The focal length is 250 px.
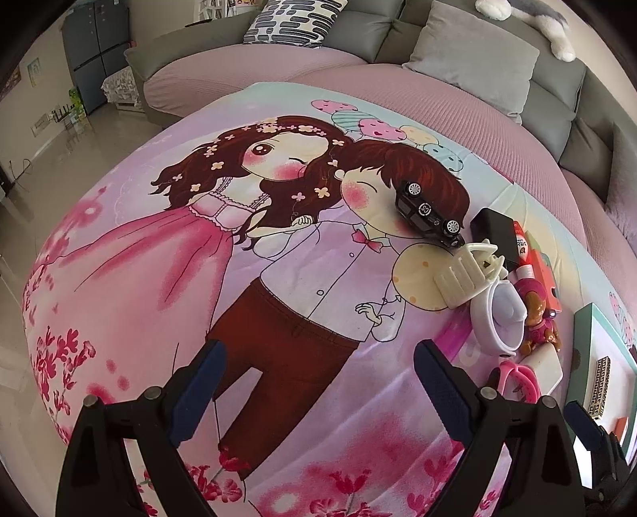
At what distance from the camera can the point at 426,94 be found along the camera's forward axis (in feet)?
1.418

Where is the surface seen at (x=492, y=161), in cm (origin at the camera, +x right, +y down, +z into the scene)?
(29.3, -17.1, 31.8)

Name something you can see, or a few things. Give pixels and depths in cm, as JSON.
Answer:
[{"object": "black toy car", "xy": [430, 212], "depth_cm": 18.0}]

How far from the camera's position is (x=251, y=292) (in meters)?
0.159

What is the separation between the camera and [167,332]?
0.448 feet

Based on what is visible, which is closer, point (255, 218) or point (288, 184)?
point (255, 218)

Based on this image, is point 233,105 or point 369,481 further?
point 233,105

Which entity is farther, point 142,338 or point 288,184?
point 288,184

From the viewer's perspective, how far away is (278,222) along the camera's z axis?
19.4cm

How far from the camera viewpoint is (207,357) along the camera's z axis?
0.089m

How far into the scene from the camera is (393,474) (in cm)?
10.2

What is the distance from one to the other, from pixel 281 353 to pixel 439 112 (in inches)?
19.68

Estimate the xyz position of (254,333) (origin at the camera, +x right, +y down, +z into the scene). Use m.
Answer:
(-0.040, 0.047, 0.145)

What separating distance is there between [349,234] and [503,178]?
10.91 inches

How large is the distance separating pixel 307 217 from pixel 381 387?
0.457 ft

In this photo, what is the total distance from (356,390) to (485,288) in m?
0.107

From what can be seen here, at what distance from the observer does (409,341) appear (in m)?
0.151

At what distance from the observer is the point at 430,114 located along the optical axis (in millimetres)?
374
